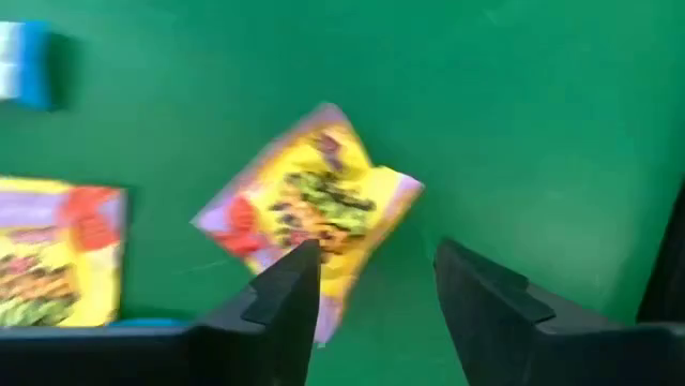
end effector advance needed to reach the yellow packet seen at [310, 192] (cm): 2.8
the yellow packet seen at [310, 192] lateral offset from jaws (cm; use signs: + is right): -2.5
